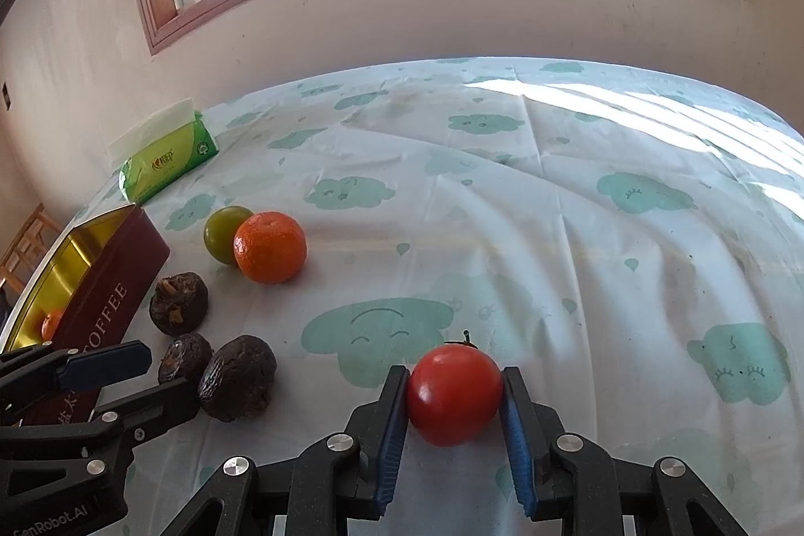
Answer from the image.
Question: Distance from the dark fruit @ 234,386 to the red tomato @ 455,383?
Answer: Around 8.2 cm.

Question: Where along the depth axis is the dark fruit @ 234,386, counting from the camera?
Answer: Around 10.7 cm.

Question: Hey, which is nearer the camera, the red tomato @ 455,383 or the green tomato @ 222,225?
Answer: The red tomato.

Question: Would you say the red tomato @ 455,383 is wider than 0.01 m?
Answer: Yes.

